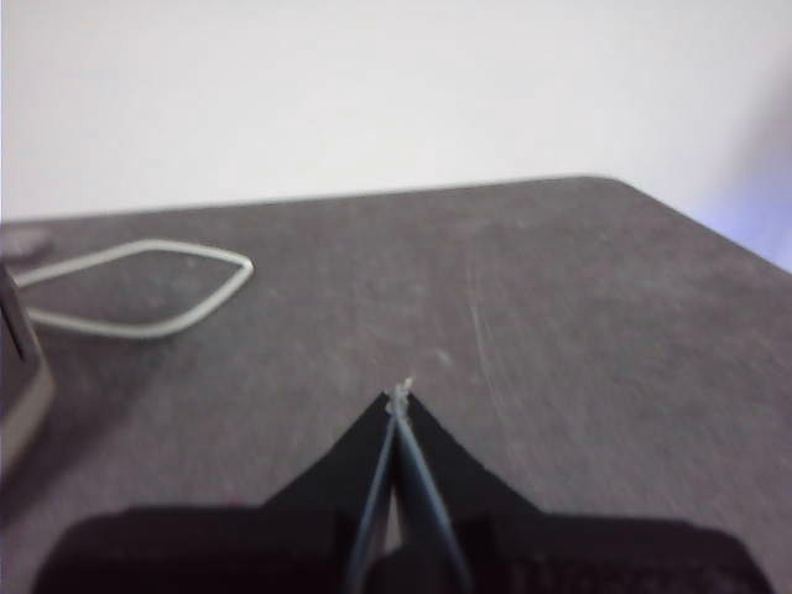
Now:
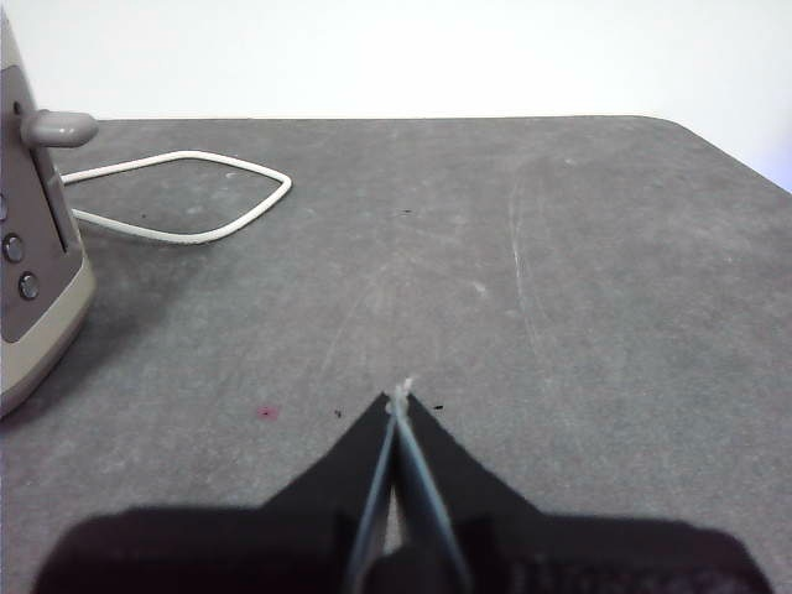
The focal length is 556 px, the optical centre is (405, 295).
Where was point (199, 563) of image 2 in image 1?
on the gripper
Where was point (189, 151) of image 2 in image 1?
[151, 243]
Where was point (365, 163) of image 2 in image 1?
[325, 241]
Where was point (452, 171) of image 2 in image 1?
[409, 242]
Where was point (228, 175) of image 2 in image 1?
[189, 263]
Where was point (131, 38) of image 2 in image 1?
[90, 139]
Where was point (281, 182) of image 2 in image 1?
[242, 266]
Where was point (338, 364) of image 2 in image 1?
[305, 448]
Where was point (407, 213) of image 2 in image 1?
[368, 287]
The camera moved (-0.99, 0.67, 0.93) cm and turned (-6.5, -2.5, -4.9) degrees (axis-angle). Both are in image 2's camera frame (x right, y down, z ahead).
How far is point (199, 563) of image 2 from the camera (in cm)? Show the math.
In image 1: it moves with the camera, so can't triangulate
Depth by eye ≈ 5.2 cm
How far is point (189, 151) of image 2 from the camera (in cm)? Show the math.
In image 1: (151, 243)
Lens distortion: small
Corrected for the turn = (151, 243) rotated by (6.5, 2.5, 4.9) degrees = (183, 159)
Parallax in y = 159 − 151 = 8 px, too small to triangulate
Depth by eye ≈ 60.3 cm
